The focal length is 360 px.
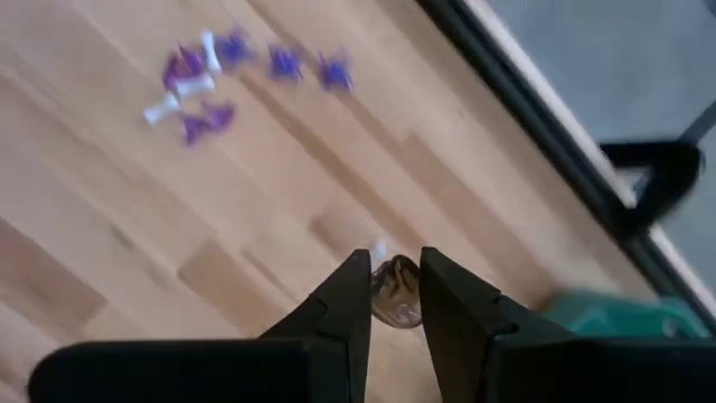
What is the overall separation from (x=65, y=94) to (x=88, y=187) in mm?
64

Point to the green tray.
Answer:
(605,319)

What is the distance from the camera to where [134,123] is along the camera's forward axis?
0.825 ft

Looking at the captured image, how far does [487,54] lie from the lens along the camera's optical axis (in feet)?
0.916

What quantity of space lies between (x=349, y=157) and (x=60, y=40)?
208 mm

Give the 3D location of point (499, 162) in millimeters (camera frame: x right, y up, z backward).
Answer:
(112, 32, -303)

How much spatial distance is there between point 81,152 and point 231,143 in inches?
3.92

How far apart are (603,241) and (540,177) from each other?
0.290 ft

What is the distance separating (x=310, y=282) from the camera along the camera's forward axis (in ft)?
0.933

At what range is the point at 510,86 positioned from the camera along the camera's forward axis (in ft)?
0.932

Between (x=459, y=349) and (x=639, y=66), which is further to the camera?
(x=639, y=66)

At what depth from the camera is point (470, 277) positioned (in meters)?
0.084

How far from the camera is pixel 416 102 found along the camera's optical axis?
285 millimetres

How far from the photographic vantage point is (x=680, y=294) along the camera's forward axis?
1.084 ft

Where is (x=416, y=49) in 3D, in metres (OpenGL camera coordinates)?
(0.040, 0.118, -0.281)

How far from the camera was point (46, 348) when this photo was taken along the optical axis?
0.834 ft

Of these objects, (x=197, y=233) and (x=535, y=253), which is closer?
(x=197, y=233)

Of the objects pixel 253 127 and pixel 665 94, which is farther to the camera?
pixel 665 94
